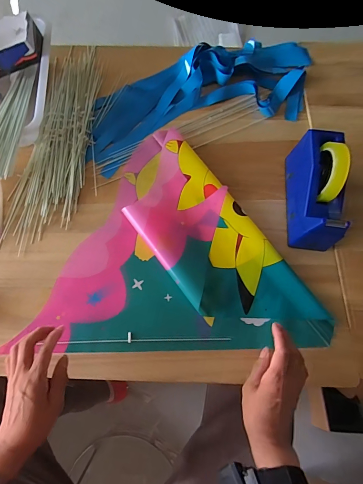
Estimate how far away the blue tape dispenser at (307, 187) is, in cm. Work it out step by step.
Endpoints: (316, 129), (316, 250)
Actual span ~ 22.0 cm
Apparent span = 250 - 129 = 121 px
Focal length ~ 310 px
Distance from the camera = focal length * actual span / apparent span = 310 * 22.0 / 121 = 56.4 cm
